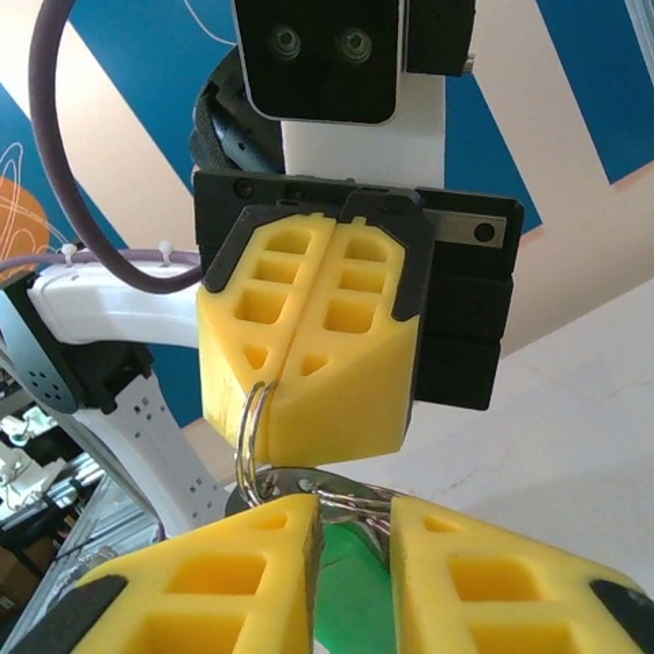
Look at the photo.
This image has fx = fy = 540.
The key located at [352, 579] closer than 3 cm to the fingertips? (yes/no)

yes

